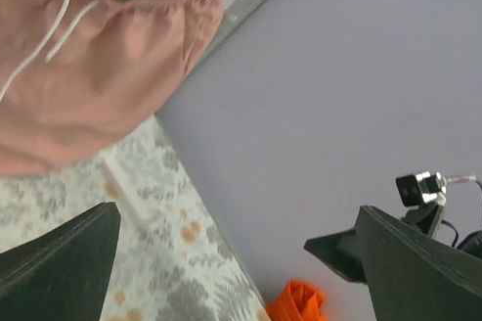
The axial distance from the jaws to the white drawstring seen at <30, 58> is 0.306 m.
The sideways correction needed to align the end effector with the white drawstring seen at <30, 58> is 0.240 m left.
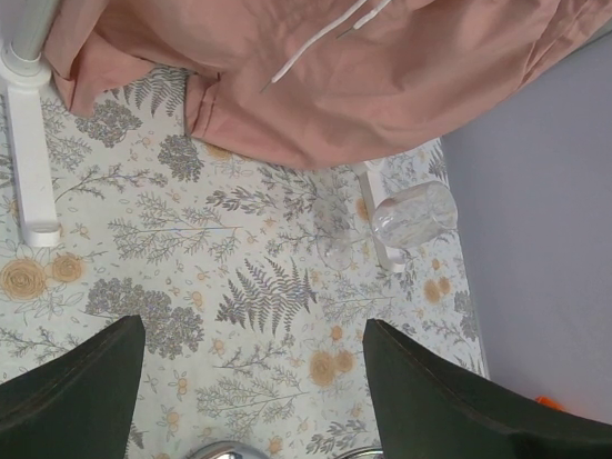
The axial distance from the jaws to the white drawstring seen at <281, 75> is 0.382 m.
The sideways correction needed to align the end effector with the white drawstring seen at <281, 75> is 0.021 m right.
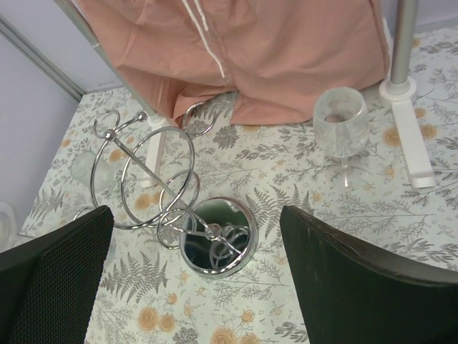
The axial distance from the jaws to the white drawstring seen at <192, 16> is 0.387 m.
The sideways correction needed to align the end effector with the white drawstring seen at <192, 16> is 0.009 m left.
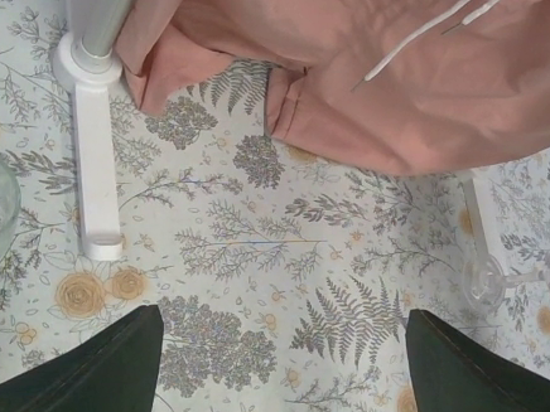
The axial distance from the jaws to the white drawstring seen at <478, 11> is 0.312 m.
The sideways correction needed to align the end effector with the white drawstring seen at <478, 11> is 0.139 m right.
